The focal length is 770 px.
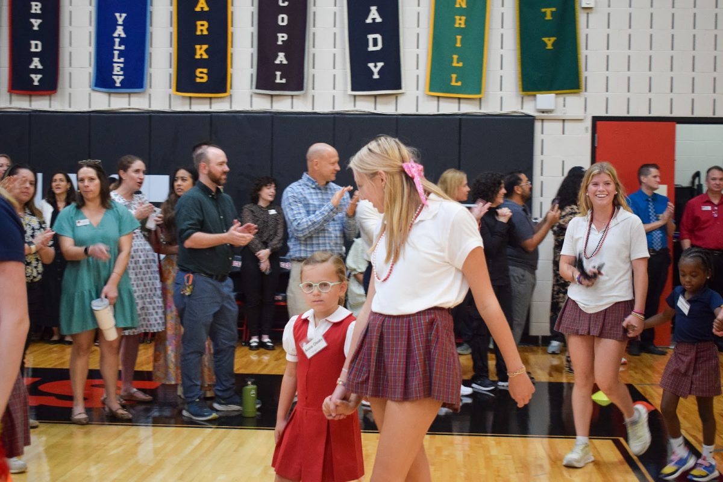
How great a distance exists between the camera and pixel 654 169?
748 cm

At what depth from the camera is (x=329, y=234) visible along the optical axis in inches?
210

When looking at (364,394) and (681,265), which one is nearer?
(364,394)

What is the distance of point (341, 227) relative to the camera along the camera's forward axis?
539 centimetres

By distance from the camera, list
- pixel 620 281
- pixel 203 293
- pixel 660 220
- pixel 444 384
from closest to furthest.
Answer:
pixel 444 384 → pixel 620 281 → pixel 203 293 → pixel 660 220

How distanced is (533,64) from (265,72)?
2844mm

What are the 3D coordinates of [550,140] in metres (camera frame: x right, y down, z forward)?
(2.01, -1.06, 8.15)

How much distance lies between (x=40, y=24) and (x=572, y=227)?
6.68 meters

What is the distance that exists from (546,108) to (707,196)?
5.94 feet

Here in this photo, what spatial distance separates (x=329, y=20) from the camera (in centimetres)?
827

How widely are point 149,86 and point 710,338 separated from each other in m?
6.48

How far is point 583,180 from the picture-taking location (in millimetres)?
4098

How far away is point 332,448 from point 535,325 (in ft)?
18.6

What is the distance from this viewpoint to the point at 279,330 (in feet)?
26.3

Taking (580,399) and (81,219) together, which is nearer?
(580,399)

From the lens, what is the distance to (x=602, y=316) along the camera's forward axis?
3.97 meters

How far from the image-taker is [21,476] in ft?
12.6

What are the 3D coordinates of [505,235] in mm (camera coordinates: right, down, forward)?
(1063, -42, 5664)

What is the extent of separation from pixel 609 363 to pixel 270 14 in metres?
5.70

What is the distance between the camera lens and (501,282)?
5691mm

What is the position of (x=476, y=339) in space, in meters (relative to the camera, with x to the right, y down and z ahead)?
(0.87, 0.74, 5.79)

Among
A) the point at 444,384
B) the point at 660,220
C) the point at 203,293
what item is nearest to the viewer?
the point at 444,384

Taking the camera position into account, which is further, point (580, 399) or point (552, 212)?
point (552, 212)
